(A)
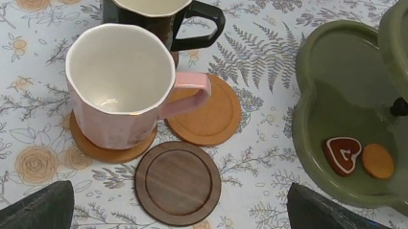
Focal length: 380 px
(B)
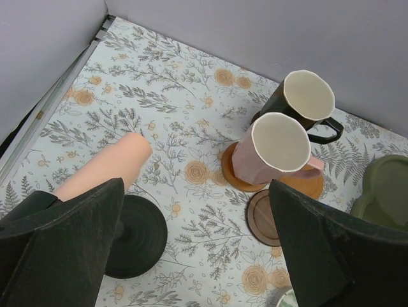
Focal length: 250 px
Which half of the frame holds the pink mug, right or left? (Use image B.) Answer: Right
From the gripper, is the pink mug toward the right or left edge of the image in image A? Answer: Left
